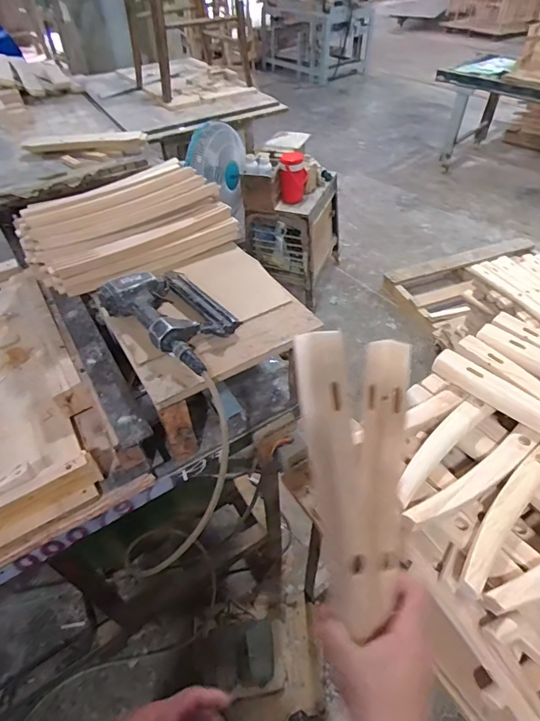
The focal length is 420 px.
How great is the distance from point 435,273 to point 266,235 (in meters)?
0.98

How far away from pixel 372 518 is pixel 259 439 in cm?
49.1

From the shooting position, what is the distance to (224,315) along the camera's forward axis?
0.78 meters

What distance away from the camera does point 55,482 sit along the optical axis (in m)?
0.69

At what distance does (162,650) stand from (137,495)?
30.27 inches

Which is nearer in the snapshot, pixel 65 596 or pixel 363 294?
pixel 65 596

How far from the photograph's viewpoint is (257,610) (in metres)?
1.35

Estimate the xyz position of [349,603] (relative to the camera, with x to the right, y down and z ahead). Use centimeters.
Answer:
(7.6, 22.9, 40.9)

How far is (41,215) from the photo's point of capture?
2.887 ft

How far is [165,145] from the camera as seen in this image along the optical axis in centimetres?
202.1

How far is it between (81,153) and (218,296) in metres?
1.15

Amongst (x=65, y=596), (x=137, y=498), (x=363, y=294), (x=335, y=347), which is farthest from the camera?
(x=363, y=294)

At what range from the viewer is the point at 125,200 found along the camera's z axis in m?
0.94

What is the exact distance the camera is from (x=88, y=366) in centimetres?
83.5

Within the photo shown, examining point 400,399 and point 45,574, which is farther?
point 45,574

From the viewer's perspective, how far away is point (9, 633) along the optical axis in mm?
1359

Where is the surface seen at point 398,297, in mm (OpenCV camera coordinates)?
(681, -334, 2239)

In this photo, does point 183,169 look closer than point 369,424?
No

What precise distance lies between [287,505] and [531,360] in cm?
99.8

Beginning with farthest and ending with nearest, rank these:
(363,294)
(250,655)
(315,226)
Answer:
(363,294) → (315,226) → (250,655)

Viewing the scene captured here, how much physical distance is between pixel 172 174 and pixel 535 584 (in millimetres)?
1023

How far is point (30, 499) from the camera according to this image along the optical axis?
0.68 meters

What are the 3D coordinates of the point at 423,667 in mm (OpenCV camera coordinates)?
(133, 265, 376)
